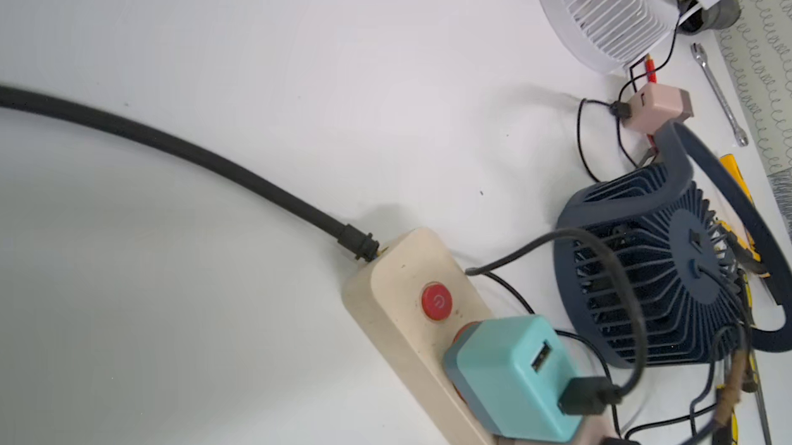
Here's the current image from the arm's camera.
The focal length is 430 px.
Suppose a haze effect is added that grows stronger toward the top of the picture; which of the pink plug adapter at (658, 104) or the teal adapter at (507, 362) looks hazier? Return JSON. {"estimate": "the pink plug adapter"}
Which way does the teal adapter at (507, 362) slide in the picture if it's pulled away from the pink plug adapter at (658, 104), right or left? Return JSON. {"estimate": "left"}
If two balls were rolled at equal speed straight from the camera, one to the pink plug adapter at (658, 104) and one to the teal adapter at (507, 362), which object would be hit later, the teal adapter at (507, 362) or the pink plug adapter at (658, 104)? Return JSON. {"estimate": "the pink plug adapter"}
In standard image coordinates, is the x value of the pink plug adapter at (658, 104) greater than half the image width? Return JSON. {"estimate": "yes"}
